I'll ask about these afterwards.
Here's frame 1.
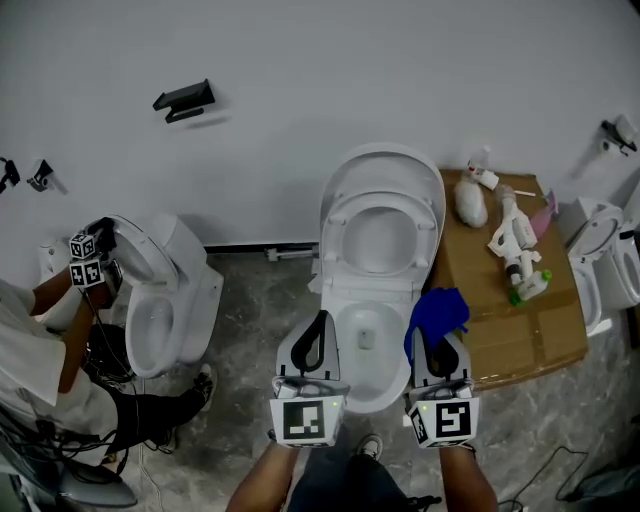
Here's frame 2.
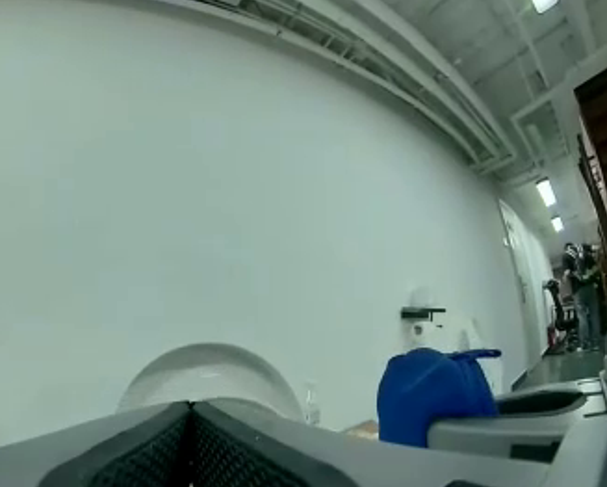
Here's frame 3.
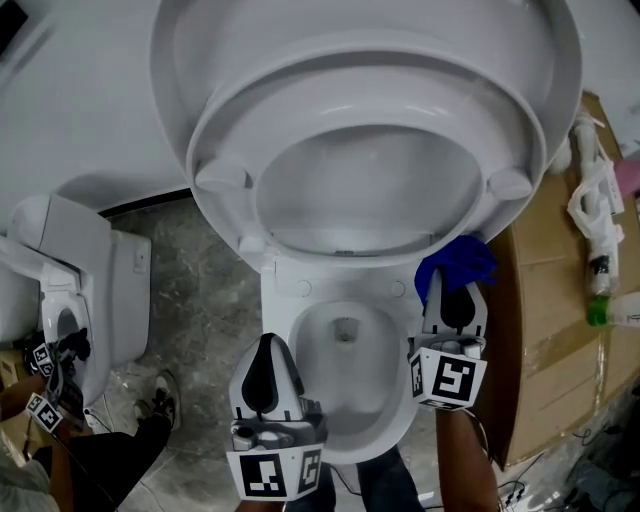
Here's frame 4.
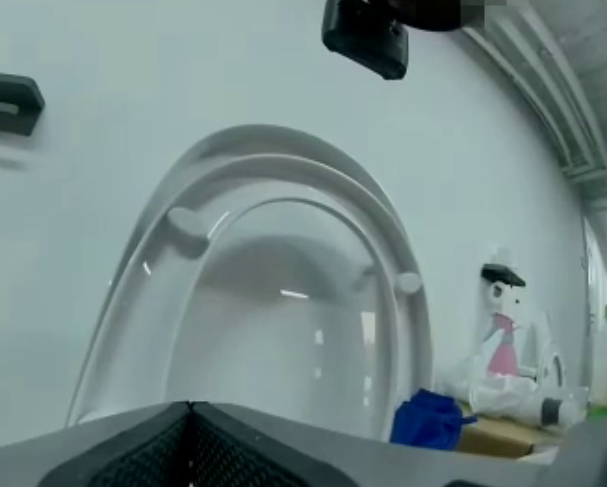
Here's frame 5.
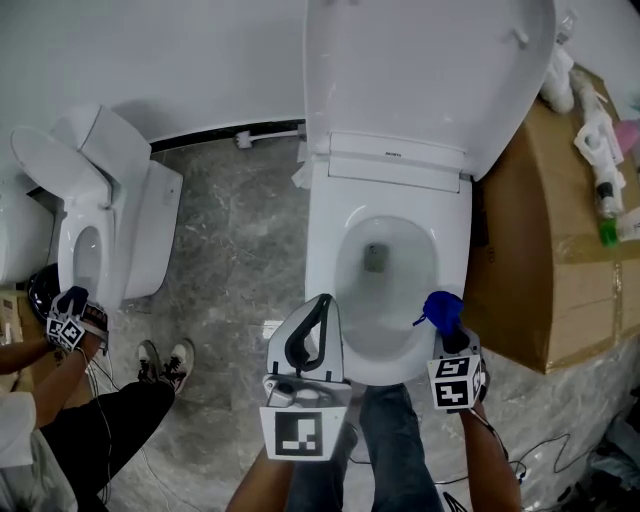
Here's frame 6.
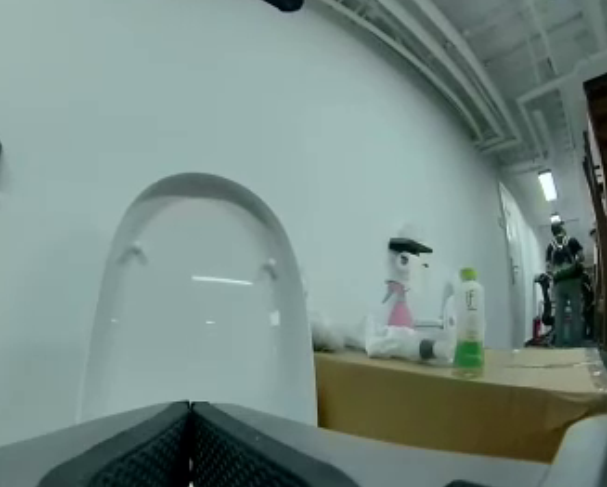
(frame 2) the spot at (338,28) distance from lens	1.615 m
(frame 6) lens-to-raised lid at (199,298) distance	0.465 m
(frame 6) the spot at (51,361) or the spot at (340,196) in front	the spot at (51,361)
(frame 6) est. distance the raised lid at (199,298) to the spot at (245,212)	0.213 m
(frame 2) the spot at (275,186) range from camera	1.173 m
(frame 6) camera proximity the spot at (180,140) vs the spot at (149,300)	the spot at (149,300)
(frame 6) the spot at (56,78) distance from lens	0.575 m
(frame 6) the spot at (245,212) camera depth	0.587 m
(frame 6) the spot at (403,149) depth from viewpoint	1.896 m
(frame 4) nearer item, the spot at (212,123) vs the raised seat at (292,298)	the raised seat at (292,298)
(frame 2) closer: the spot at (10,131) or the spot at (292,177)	the spot at (10,131)
